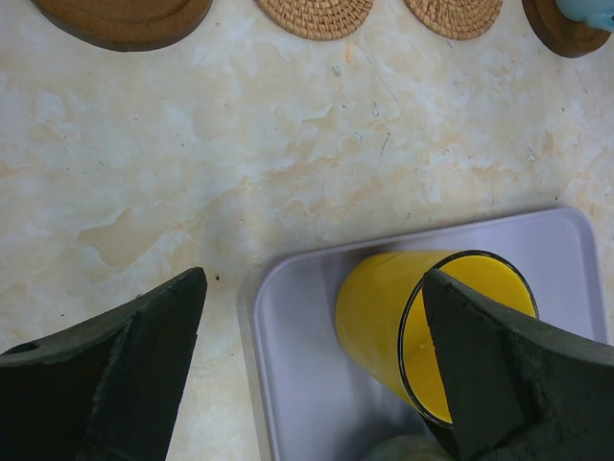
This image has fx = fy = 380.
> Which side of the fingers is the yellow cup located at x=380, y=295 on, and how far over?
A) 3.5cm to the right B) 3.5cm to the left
A
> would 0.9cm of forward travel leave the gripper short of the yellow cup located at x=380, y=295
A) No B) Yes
B
